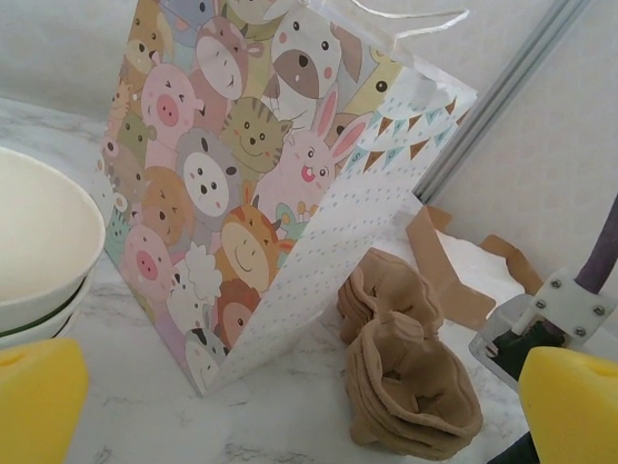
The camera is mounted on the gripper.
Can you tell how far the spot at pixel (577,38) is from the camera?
About 749 millimeters
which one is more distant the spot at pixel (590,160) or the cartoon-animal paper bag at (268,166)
The spot at pixel (590,160)
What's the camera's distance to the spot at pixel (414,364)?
About 400 millimeters
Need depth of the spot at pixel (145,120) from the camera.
About 325 millimeters
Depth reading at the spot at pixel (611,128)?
About 696 millimeters
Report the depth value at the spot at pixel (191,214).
About 308 millimeters
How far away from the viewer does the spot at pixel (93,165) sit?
About 474 millimeters
